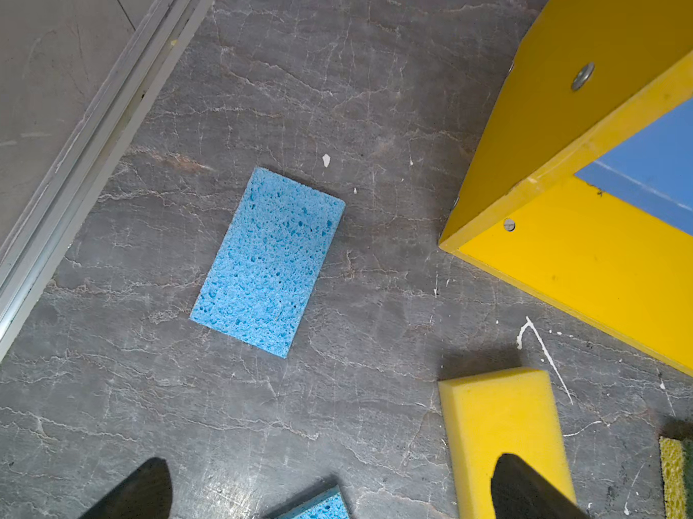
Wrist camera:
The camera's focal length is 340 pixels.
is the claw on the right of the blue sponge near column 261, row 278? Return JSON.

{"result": true}

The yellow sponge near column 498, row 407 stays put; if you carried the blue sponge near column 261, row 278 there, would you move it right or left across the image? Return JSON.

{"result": "right"}

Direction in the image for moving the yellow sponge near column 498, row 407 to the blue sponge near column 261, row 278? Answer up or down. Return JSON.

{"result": "up"}

